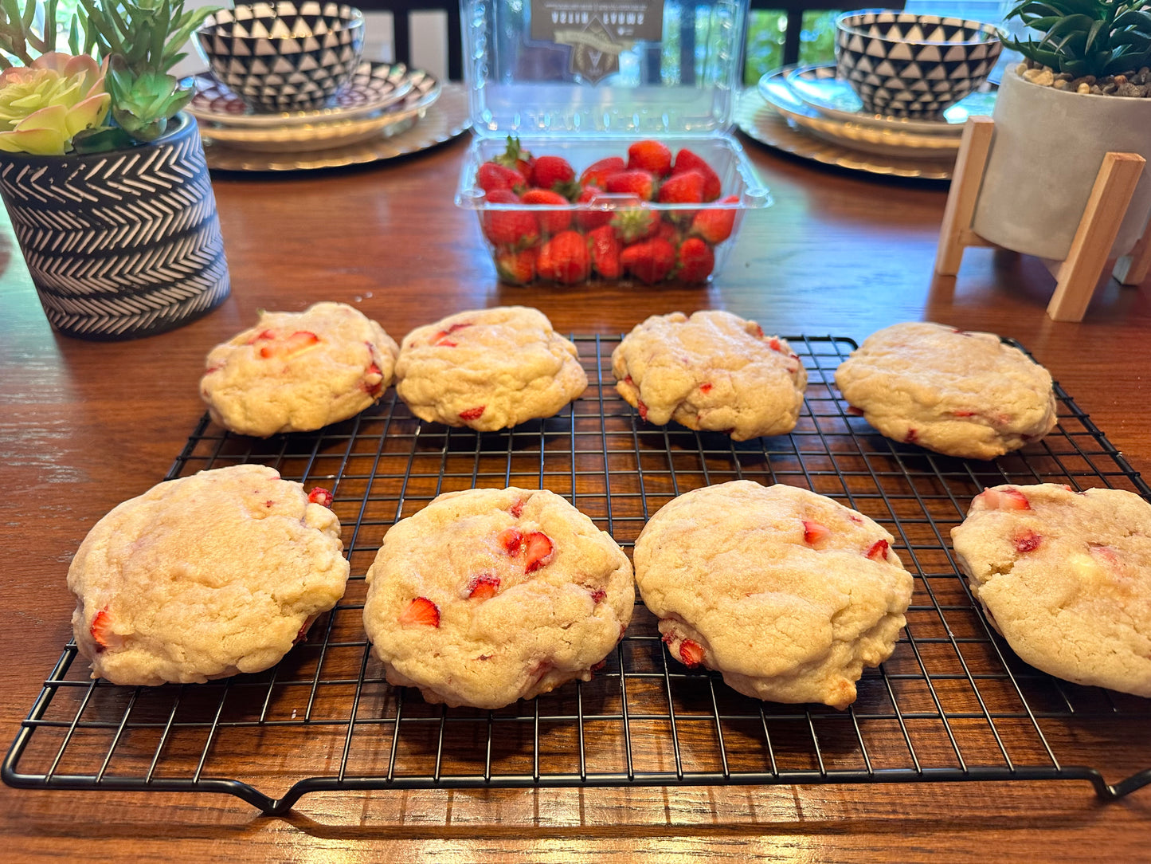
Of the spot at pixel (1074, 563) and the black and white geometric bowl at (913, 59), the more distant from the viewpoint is the black and white geometric bowl at (913, 59).
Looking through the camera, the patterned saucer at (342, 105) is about 924mm away.
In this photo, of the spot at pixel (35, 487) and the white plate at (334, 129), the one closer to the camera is the spot at pixel (35, 487).
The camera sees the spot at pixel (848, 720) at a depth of 484mm.
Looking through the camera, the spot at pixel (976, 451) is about 585mm away.
